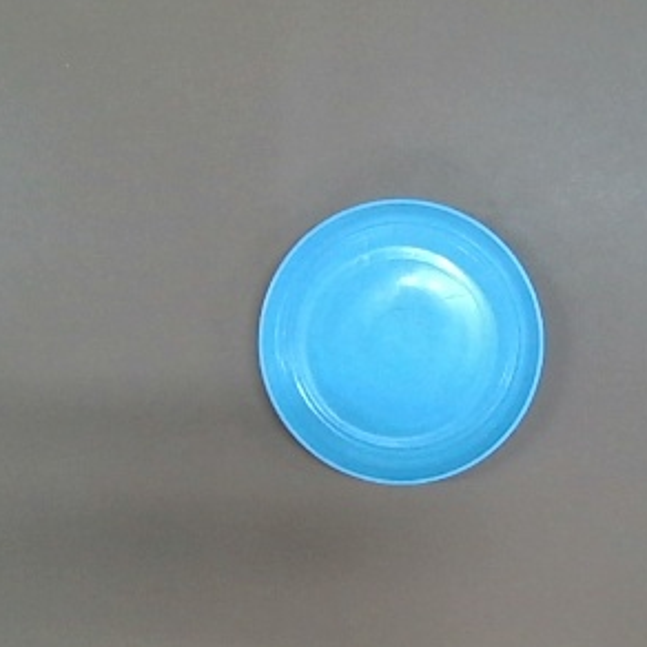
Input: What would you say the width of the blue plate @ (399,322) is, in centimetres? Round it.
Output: Roughly 20 centimetres.
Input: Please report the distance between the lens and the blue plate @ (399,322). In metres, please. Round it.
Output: It's 0.61 metres away.
